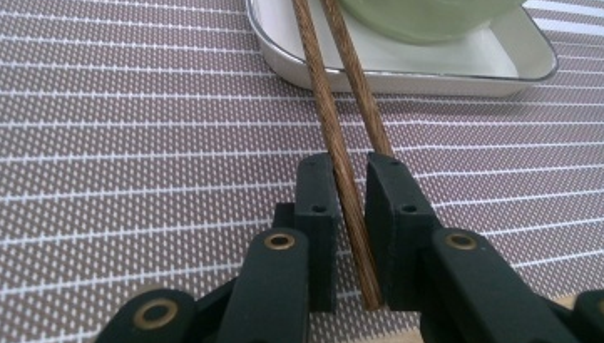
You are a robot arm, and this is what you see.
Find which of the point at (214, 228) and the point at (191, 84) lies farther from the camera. the point at (191, 84)
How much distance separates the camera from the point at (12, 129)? 11.2 centimeters
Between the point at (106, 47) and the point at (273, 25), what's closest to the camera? the point at (106, 47)
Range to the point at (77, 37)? 13.6 centimeters
